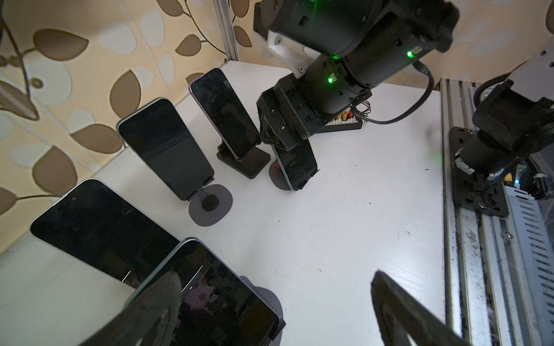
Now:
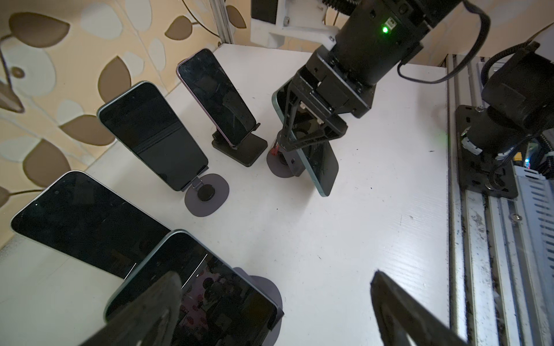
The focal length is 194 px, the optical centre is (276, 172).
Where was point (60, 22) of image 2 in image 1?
[80, 38]
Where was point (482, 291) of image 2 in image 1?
[476, 307]
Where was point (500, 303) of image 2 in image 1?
[494, 319]
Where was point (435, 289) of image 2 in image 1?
[432, 303]
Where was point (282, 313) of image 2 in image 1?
[284, 323]
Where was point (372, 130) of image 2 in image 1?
[371, 147]
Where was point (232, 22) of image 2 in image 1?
[239, 41]
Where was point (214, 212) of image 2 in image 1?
[218, 222]
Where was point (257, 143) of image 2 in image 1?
[260, 156]
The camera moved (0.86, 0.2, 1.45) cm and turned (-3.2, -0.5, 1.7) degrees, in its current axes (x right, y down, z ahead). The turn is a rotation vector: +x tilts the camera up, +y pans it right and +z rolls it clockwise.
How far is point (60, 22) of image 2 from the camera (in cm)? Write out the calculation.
Same point in image 1: (80, 38)
Lens distortion: small, but non-square pixels can throw off triangulation
Estimated depth: about 37.5 cm
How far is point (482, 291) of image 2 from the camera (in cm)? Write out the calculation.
Same point in image 1: (476, 307)
Lens distortion: small, but non-square pixels can throw off triangulation
Estimated depth: about 24.3 cm
